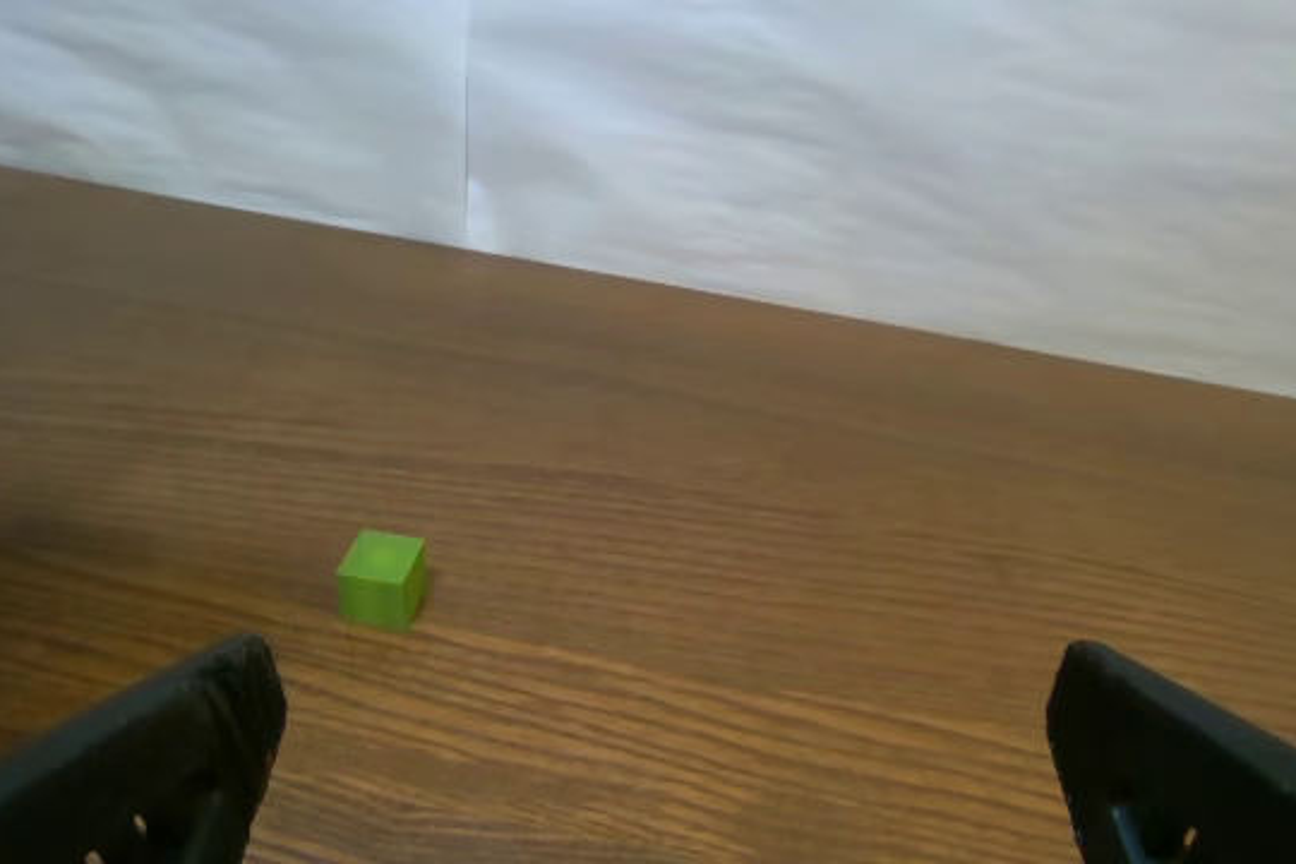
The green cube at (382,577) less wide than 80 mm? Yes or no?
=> yes
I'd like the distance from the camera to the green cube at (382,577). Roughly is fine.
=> 304 mm
